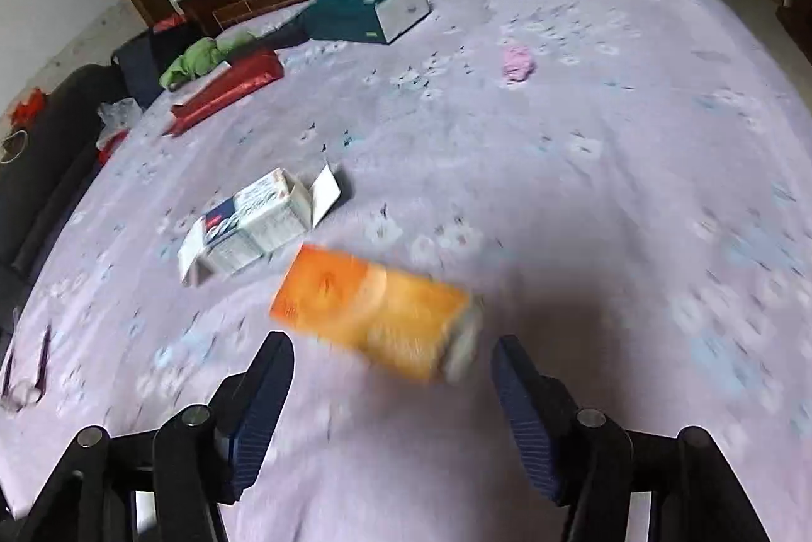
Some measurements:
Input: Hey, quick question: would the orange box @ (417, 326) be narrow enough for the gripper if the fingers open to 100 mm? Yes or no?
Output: Yes.
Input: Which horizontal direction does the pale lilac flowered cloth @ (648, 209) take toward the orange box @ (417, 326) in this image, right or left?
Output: left
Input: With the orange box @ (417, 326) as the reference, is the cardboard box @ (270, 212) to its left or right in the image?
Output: left
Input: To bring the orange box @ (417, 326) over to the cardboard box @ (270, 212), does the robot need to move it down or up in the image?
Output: up
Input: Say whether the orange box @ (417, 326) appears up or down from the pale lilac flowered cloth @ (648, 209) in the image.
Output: down
